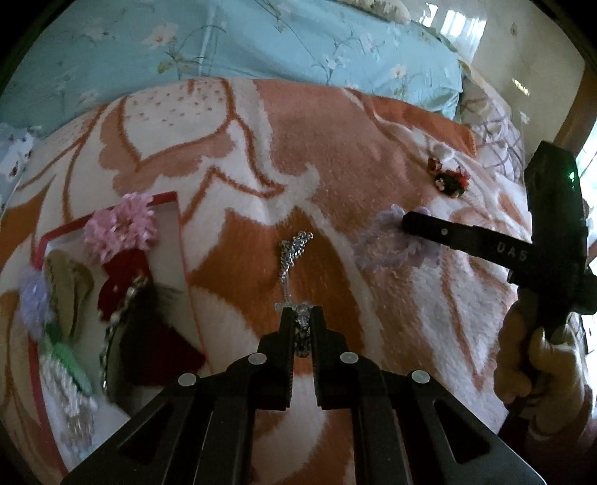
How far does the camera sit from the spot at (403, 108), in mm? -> Somewhere near 482 mm.
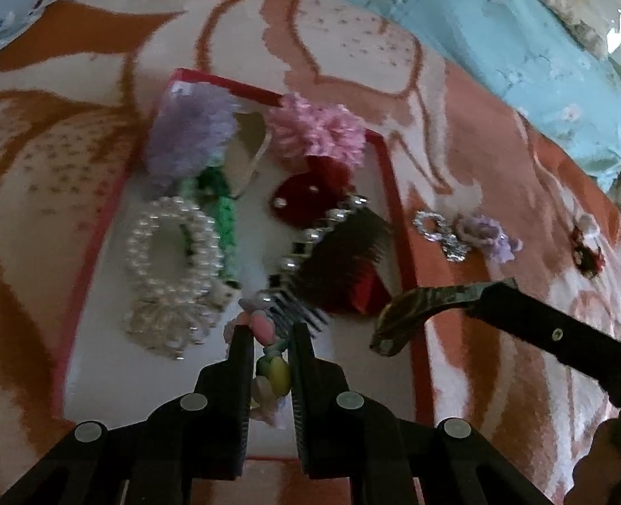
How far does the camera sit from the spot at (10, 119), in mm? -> Somewhere near 183 mm.
